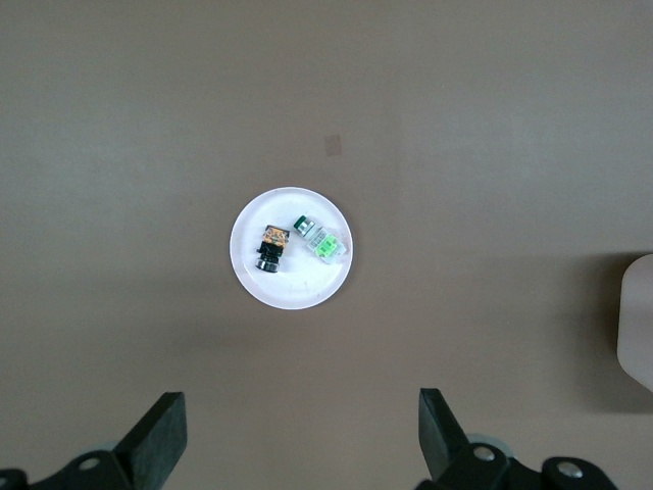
distance camera the spot at pixel (184, 208)
(in centimetres) Return JSON.
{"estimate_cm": 61}

Work out how far the spot at pixel (588, 418) is from the camera's viewpoint. (in centimetres) Return JSON.
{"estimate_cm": 62}

Checking: how far is the spot at pixel (289, 438) from my camera right now in centimetres? Return JSON.
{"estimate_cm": 65}

